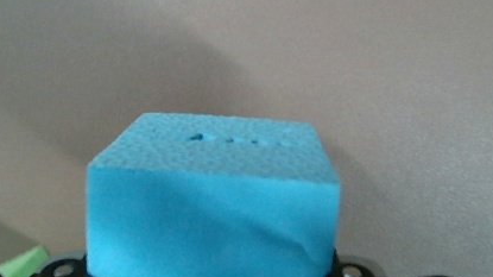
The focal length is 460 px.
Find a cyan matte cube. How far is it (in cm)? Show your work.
Position in the image: (212, 211)
Edge pixels: (87, 231), (334, 231)
Size in pixels = 334 - 87 = 247 px
True size ≈ 5.7 cm
Depth = focal length · true size / size in pixels = 460 · 5.7 / 247 = 10.6 cm
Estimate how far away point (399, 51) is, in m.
0.212
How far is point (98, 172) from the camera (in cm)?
10.4
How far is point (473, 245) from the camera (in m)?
0.218
